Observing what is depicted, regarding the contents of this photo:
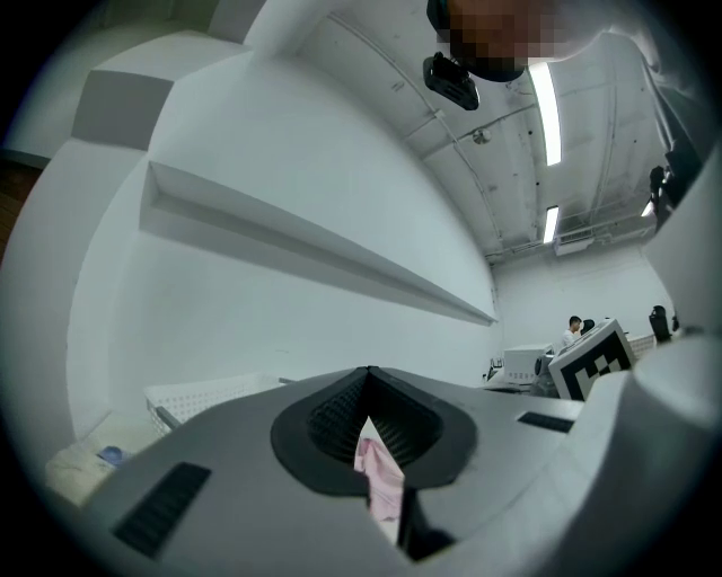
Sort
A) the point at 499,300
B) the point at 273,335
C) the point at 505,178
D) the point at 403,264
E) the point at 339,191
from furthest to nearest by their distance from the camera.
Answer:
1. the point at 499,300
2. the point at 505,178
3. the point at 403,264
4. the point at 339,191
5. the point at 273,335

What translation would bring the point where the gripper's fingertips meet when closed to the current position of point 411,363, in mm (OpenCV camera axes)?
(297, 451, 921)

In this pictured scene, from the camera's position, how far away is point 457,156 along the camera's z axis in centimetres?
156.9

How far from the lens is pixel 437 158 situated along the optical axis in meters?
1.640

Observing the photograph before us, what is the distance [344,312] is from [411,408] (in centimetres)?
70.6

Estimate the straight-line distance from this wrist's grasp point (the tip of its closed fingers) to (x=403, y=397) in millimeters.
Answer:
38

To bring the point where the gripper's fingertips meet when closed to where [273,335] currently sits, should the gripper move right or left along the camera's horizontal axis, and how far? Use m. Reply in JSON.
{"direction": "left", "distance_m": 0.321}

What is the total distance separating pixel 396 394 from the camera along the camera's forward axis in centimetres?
7.8

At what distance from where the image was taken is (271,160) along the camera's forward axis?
0.463m

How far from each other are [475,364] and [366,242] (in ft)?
8.207

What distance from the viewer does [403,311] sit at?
1.071m

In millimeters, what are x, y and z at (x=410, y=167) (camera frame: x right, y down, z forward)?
(409, -1065, 1316)

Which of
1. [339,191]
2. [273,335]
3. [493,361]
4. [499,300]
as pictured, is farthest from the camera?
[499,300]

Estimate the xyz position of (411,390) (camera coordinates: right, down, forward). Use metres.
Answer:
(0.024, 0.053, 0.076)

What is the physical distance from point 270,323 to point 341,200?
55.1 cm

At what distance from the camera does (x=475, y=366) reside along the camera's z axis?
2.089 meters

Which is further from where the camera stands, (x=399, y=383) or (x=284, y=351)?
(x=284, y=351)

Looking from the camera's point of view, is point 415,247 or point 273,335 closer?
point 273,335

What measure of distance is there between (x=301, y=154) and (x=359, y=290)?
0.657m

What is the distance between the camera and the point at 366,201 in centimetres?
76.9

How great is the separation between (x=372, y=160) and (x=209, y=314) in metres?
1.125

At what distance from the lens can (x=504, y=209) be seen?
2265 mm

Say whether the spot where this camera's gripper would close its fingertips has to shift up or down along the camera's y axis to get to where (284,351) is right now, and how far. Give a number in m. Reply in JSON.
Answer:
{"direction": "down", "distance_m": 0.177}

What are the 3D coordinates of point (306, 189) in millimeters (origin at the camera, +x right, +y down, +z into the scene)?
(-207, -345, 544)

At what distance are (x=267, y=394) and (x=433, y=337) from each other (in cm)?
143.1

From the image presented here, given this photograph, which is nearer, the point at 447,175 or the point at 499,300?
the point at 447,175

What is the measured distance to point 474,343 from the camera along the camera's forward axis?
2153mm
